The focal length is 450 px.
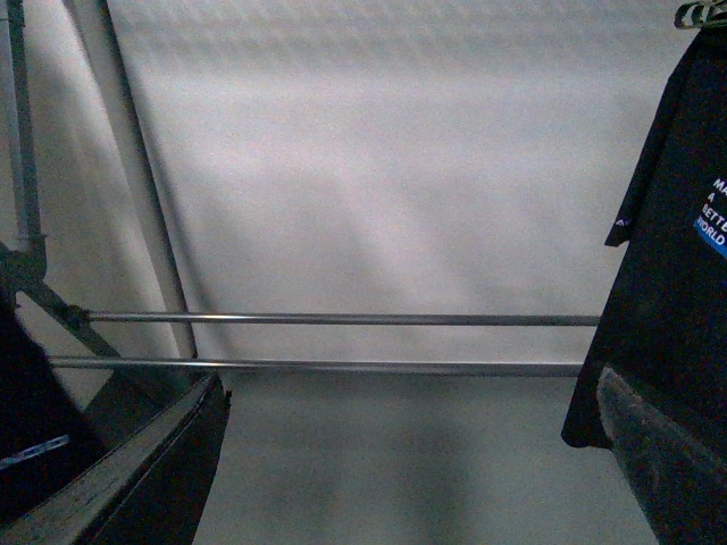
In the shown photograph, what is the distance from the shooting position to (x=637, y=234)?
2.320ft

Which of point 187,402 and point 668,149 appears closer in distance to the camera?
point 187,402

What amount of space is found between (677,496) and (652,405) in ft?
0.049

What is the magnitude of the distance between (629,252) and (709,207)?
144 mm

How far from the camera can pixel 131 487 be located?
0.220 ft

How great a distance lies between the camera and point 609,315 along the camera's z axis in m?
0.768

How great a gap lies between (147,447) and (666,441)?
0.089 meters

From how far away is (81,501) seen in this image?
65 millimetres

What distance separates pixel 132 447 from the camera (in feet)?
0.249

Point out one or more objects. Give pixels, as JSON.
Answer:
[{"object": "hanger", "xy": [341, 320]}]

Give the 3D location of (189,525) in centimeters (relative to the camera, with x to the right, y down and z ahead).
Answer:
(-3.3, 4.6, 8.4)

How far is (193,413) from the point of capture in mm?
84

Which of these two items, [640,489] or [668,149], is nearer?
[640,489]

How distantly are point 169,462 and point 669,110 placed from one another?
0.739 metres

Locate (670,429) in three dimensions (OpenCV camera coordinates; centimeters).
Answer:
(5.3, 2.6, 7.7)

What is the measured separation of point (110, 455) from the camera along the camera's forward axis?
71mm

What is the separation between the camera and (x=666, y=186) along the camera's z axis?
25.27 inches
